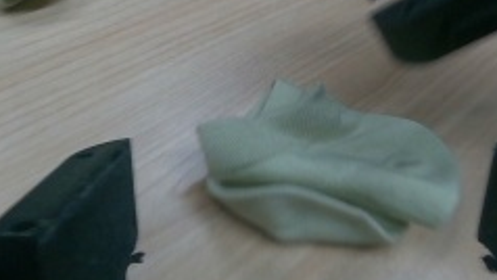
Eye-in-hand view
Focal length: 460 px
true length of the small pale green cloth at (333, 170): 9.6cm.
